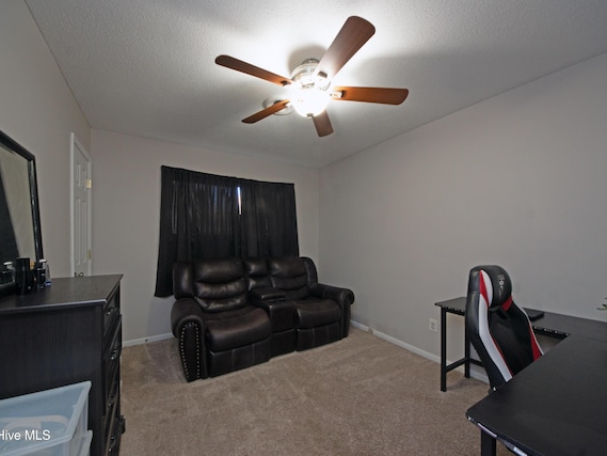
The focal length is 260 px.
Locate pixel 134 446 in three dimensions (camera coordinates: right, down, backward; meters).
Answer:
(-1.06, 1.37, -1.59)

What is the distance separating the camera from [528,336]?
1.38 meters

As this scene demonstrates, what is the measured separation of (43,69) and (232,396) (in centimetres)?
261

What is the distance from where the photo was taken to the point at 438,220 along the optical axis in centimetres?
277

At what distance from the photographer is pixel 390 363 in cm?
271

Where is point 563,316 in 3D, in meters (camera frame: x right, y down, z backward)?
(1.86, 0.63, -1.94)

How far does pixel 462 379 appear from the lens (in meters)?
2.43

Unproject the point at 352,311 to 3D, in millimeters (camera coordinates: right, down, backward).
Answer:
(703, 1215, -3843)

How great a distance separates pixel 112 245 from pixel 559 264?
4.25 m

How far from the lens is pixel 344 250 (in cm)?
404

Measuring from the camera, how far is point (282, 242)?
416 cm

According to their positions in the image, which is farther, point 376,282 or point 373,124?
point 376,282

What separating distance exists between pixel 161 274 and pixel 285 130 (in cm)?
233

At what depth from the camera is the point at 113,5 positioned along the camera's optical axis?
52.2 inches

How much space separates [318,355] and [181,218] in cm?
237

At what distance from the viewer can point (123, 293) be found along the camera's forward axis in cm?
304

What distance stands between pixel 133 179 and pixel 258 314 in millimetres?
2219

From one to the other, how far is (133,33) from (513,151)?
290cm

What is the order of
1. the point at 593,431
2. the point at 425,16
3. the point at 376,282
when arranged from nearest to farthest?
the point at 593,431 → the point at 425,16 → the point at 376,282

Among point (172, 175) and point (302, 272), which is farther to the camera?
point (302, 272)

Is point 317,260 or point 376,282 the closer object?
point 376,282

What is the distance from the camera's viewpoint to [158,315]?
10.6 feet

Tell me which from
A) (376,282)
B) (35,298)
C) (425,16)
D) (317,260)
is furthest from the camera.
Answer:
(317,260)
